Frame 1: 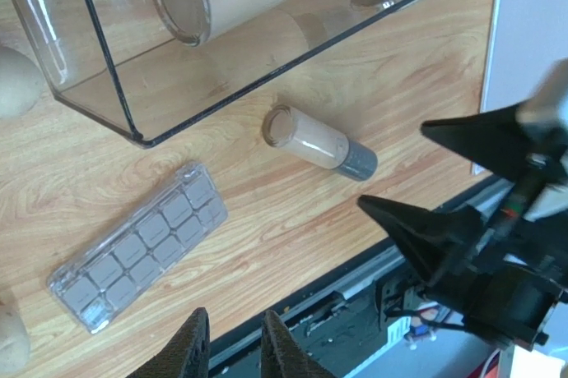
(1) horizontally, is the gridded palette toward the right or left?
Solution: Left
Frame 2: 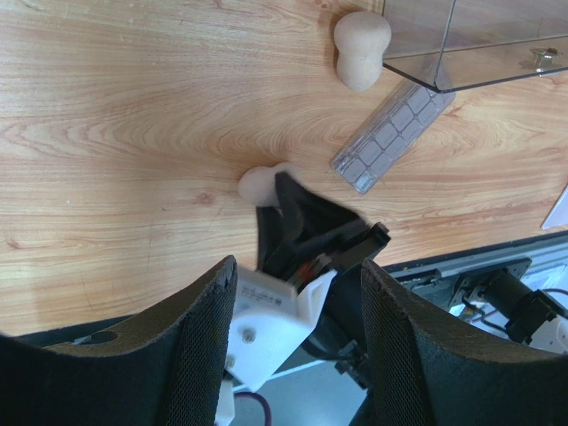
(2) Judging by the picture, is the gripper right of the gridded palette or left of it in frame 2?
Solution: Left
